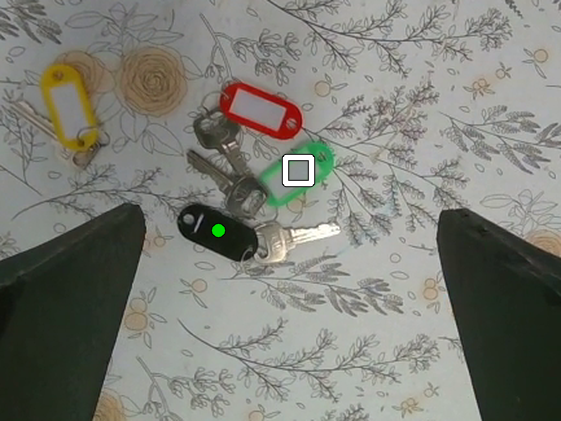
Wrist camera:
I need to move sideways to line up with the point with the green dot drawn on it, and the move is 4 cm left.
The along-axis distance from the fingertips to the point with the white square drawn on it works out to 10 cm.
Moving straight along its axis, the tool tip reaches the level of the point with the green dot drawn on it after 7 cm.
